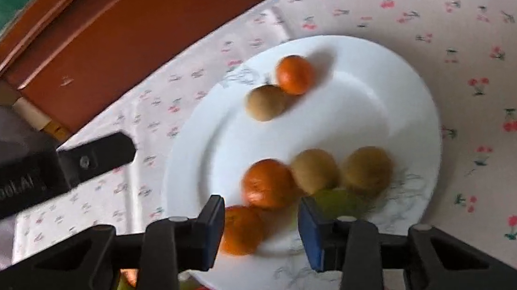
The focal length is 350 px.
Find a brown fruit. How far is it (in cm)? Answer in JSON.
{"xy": [313, 167], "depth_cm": 19.8}
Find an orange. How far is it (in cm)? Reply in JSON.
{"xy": [295, 74], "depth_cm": 24.8}
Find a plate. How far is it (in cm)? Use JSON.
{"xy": [368, 97], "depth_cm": 23.1}
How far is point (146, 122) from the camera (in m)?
0.352
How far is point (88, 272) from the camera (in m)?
0.063
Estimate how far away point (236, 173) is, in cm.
25.3
